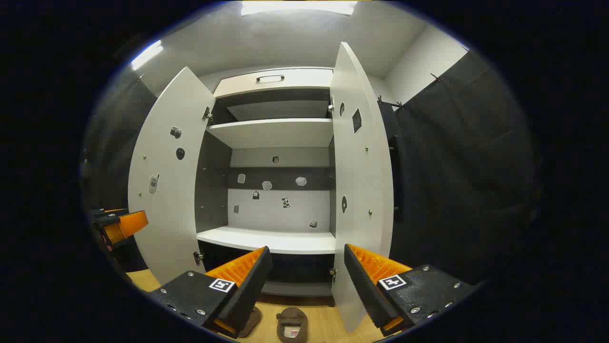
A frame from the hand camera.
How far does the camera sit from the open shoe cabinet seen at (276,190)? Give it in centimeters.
Depth: 72.2 cm.

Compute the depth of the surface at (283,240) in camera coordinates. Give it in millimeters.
I'd say 497 mm.

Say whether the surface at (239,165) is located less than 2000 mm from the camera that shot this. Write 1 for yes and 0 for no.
1

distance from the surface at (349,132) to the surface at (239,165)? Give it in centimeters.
62.6 cm

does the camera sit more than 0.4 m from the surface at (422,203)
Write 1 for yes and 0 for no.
1

